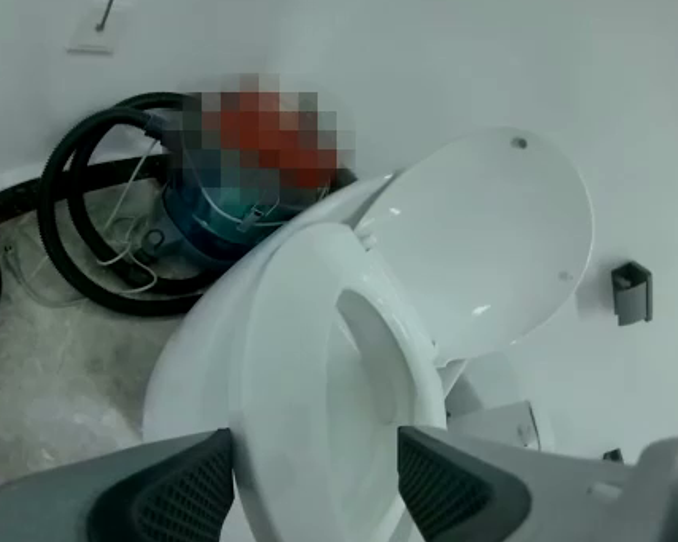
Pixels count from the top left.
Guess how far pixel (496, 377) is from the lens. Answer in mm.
835
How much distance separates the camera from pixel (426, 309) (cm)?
42.6
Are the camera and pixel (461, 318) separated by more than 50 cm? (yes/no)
No.
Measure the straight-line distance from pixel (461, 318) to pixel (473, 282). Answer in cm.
7.2
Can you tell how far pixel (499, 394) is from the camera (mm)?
853
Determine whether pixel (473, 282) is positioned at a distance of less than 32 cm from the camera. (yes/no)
No.
